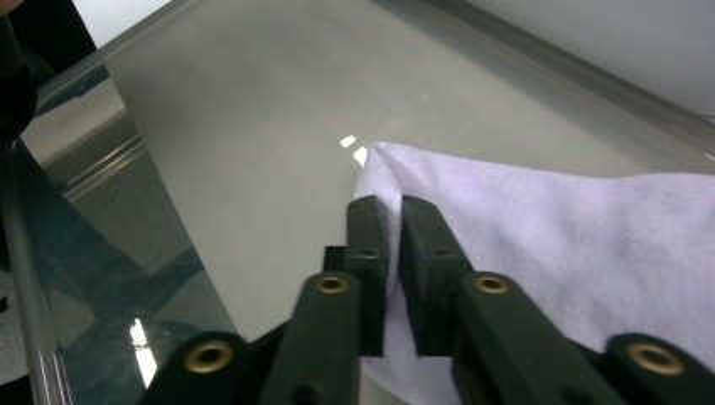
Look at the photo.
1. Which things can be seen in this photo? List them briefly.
Black gripper, pale purple cloth, shiny grey surface, clear panel
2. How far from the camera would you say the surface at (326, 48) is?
Roughly 0.190 metres
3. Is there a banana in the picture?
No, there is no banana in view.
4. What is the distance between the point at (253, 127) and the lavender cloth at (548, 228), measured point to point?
Roughly 0.132 metres
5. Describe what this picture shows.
A black robot gripper holds the edge of a pale purple cloth over a smooth, shiny grey surface, with a clear reflective panel at the left.
